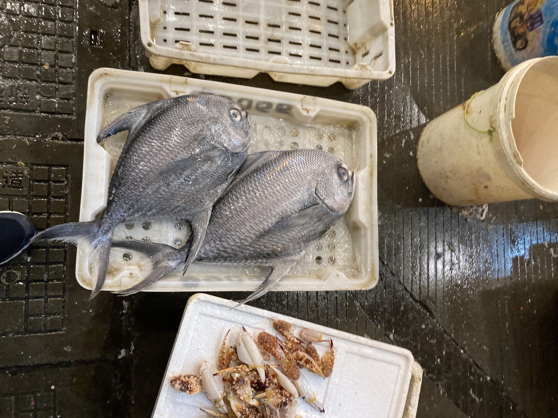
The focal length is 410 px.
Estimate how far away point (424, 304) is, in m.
1.069
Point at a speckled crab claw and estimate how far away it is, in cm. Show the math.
Pixel: (250, 353)
Endpoints: (239, 332), (264, 381)
Size in the image = sqrt((264 - 239)^2 + (381 - 332)^2) = 55 px
True size ≈ 10.8 cm
Distance from the camera = focal length * true size / size in the image = 410 * 10.8 / 55 = 80.5 cm
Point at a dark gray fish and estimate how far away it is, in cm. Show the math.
Pixel: (267, 214)
Endpoints: (125, 291), (351, 171)
Size in the image = sqrt((351 - 125)^2 + (291 - 171)^2) = 256 px
True size ≈ 49.1 cm
Distance from the camera = focal length * true size / size in the image = 410 * 49.1 / 256 = 78.6 cm
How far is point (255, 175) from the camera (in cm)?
79.1
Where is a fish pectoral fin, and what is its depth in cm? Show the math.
Pixel: (188, 166)
Endpoints: (148, 183), (226, 152)
Size in the image = sqrt((226 - 148)^2 + (183 - 152)^2) = 84 px
True size ≈ 15.1 cm
Distance from the camera = focal length * true size / size in the image = 410 * 15.1 / 84 = 73.7 cm
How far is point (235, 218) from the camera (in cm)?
77.2
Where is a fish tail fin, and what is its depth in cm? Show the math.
Pixel: (90, 242)
Endpoints: (56, 225), (108, 263)
Size in the image = sqrt((108 - 56)^2 + (263 - 225)^2) = 64 px
True size ≈ 11.0 cm
Distance from the camera = focal length * true size / size in the image = 410 * 11.0 / 64 = 70.5 cm
